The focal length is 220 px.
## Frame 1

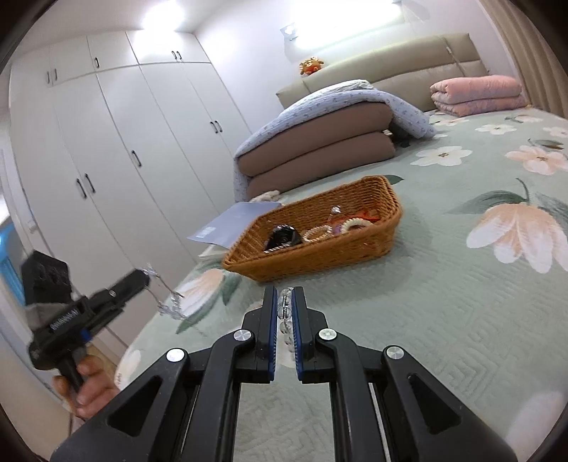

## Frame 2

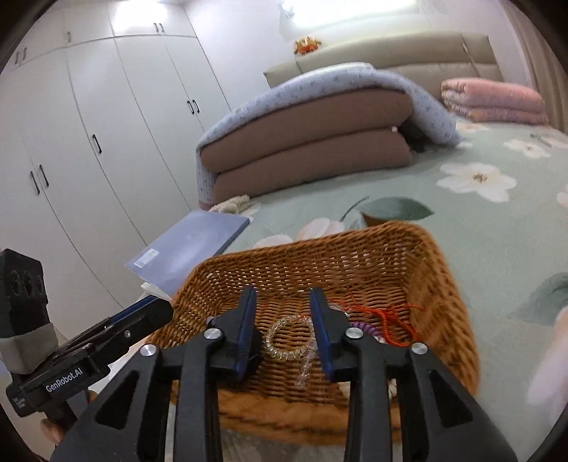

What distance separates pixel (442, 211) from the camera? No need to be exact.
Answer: 28 centimetres, roughly.
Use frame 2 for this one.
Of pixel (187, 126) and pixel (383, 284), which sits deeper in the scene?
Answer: I'd go with pixel (187, 126).
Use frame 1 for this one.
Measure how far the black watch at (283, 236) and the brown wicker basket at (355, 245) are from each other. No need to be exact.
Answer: About 15 centimetres apart.
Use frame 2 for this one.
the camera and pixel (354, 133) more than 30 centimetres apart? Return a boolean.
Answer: true
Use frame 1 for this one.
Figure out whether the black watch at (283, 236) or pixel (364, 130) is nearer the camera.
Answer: It's the black watch at (283, 236).
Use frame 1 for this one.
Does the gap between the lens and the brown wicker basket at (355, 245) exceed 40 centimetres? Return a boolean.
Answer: false
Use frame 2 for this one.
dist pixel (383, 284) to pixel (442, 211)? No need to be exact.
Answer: It's about 19 centimetres.
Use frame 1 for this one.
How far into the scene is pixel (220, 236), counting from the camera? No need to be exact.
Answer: About 58 centimetres from the camera.
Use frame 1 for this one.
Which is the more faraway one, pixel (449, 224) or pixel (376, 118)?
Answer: Pixel (376, 118) is deeper.
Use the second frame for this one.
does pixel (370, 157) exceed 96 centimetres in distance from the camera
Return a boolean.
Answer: false
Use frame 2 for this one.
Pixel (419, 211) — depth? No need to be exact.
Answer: Around 30 centimetres.
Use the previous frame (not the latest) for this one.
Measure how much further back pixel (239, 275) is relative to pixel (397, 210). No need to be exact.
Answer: About 20 centimetres.
